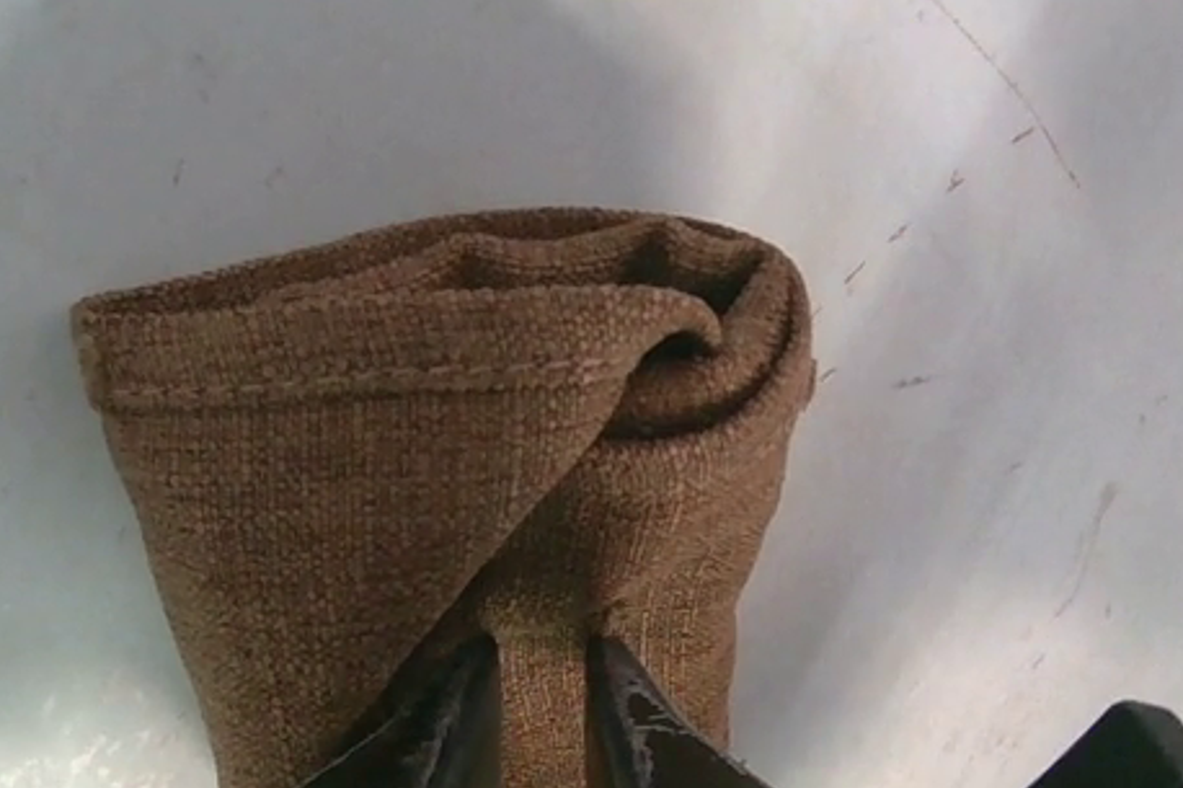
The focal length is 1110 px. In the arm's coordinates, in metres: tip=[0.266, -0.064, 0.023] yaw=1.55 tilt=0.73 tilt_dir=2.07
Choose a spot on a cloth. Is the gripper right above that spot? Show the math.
Cloth: pixel (453, 414)
Going straight down, the gripper lands at: (526, 656)
Offset right in the image ~ -0.020 m
Offset up in the image ~ 0.048 m
Image right, in the arm's axes = (cos(yaw), sin(yaw)) = (cos(1.55), sin(1.55)) = (0.021, 1.000)
Image up, in the arm's axes = (-sin(yaw), cos(yaw)) = (-1.000, 0.021)
Move = offset right * image right + offset up * image up = -0.020 * (0.021, 1.000) + 0.048 * (-1.000, 0.021) = (-0.048, -0.019) m
Goal = tip + move = (0.266, -0.064) + (-0.048, -0.019) = (0.218, -0.083) m
Length of the move = sqrt((-0.048)**2 + (-0.019)**2) = 0.052 m
Lined up (within 0.02 m)? 0.052 >= 0.02, so no
